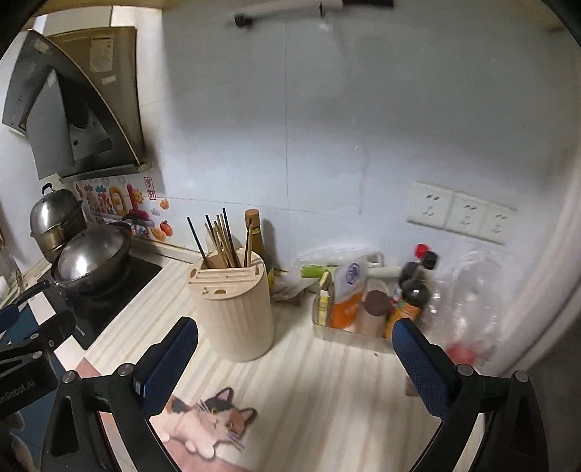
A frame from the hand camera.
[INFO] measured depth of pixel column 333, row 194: 18.7 inches
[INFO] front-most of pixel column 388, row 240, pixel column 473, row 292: pixel column 473, row 292
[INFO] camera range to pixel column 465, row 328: 14.4 inches
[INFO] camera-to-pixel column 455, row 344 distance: 14.7 inches
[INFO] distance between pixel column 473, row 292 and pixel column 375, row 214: 10.6 inches
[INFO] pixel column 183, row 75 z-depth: 16.5 inches
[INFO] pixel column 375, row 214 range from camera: 18.3 inches
